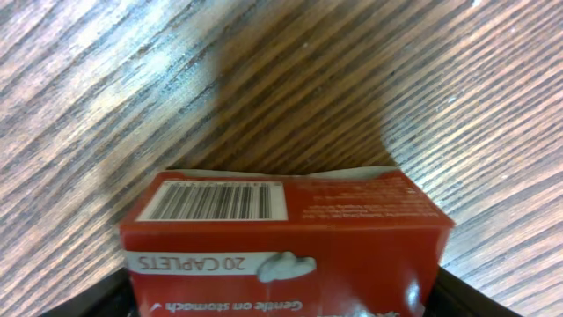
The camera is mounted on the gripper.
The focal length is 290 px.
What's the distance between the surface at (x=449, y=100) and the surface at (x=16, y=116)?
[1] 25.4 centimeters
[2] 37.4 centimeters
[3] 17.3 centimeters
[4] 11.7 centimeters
[4] 11.7 centimeters
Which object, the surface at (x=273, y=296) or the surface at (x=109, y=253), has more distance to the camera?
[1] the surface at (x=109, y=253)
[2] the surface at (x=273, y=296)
[1] the surface at (x=109, y=253)
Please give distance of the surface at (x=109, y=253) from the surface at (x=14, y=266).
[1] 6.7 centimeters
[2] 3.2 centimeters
[2] 3.2 centimeters
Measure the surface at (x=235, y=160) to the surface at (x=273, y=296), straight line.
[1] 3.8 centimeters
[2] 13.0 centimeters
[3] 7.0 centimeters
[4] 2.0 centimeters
[1] 3.8 centimeters
